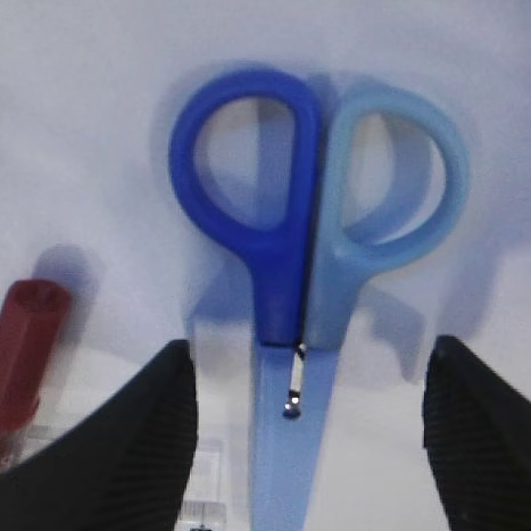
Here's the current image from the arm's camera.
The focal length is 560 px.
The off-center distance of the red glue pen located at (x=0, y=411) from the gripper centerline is 6 centimeters left.
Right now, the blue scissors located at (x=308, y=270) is 2 centimeters from the gripper tips.
